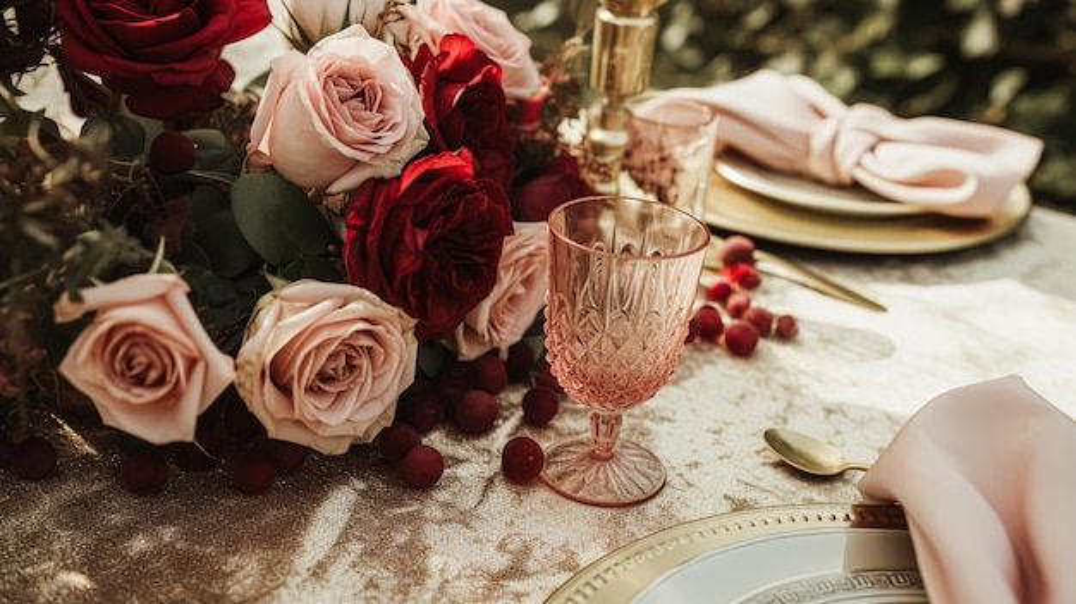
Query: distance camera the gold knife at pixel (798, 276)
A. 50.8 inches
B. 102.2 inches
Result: A.
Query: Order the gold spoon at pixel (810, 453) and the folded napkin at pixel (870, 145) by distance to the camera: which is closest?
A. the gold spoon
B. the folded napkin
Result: A.
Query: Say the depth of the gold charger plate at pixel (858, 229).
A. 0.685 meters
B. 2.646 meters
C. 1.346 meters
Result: C.
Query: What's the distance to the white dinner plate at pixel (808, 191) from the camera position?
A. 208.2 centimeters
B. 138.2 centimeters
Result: B.
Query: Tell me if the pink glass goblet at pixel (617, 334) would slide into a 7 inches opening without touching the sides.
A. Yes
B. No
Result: A.
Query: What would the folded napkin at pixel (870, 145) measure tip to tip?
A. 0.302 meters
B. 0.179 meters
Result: A.
